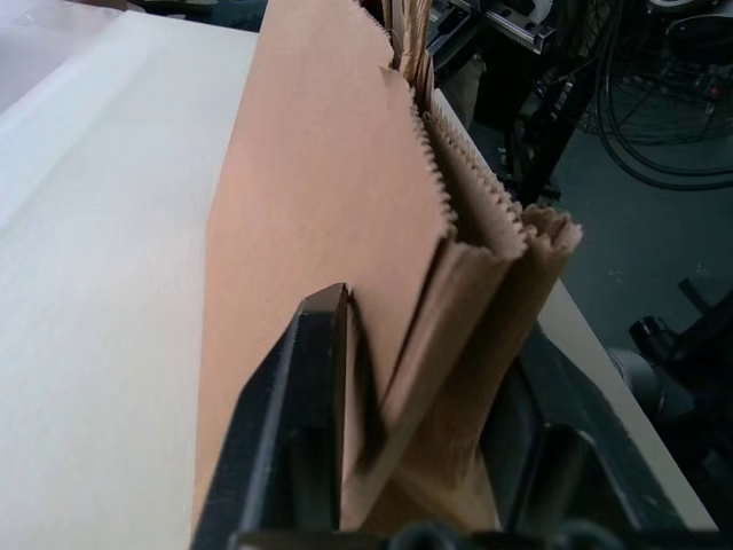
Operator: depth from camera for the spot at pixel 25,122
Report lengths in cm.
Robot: 30.3 centimeters
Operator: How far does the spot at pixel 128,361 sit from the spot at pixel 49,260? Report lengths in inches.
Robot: 3.1 inches
